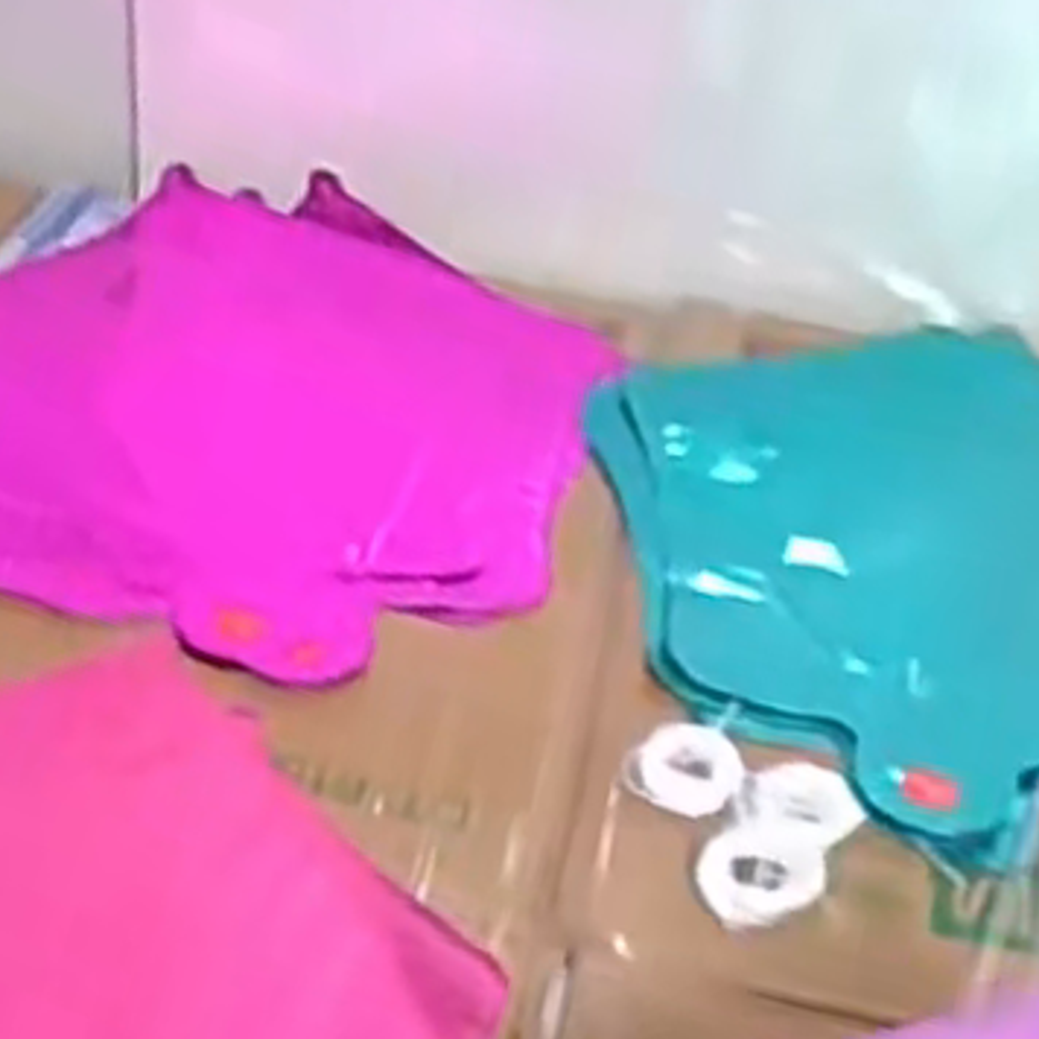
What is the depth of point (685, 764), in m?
0.493
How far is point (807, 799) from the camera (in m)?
0.485
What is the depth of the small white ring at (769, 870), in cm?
46.8
